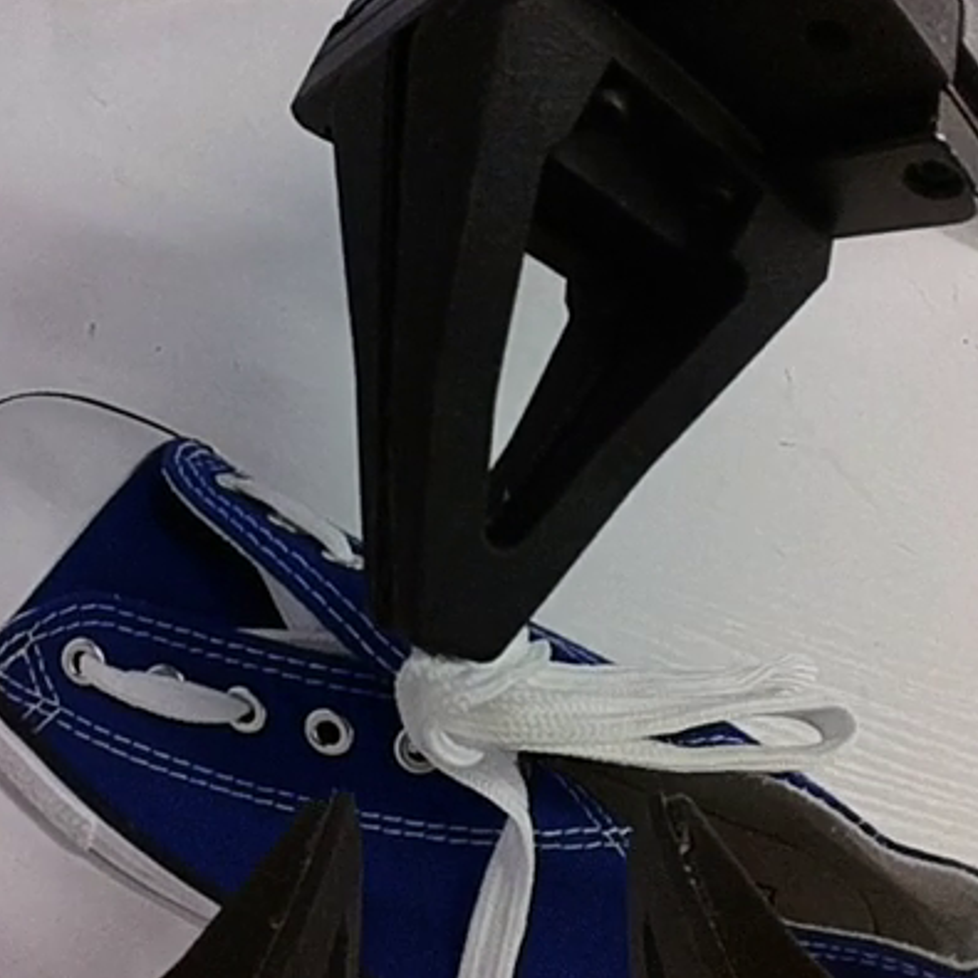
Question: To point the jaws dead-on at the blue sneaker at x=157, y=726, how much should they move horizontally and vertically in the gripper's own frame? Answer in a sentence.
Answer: The in-plane displacement from the gripper axis to the blue sneaker at x=157, y=726 amounts to 7 cm left and 3 cm down.

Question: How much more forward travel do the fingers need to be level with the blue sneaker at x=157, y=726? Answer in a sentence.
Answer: The approach depth from the fingertips to the blue sneaker at x=157, y=726 is about 4 cm.

